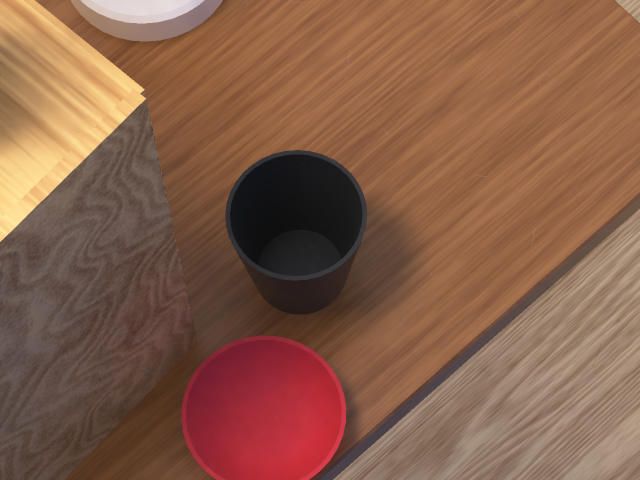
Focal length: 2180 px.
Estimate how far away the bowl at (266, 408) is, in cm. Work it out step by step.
Real span ~ 10.6 cm
Edge pixels: (182, 408), (345, 408)
Span in pixels = 345 - 182 = 163 px
Distance = focal length * real span / span in pixels = 2180 * 10.6 / 163 = 141.8 cm
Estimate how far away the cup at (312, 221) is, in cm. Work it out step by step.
Real span ~ 9.0 cm
Edge pixels: (242, 262), (362, 194)
Span in pixels = sqrt((362 - 242)**2 + (262 - 194)**2) = 138 px
Distance = focal length * real span / span in pixels = 2180 * 9.0 / 138 = 142.2 cm
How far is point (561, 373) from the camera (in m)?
2.457
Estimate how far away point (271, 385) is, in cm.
145.5
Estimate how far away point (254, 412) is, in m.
1.448
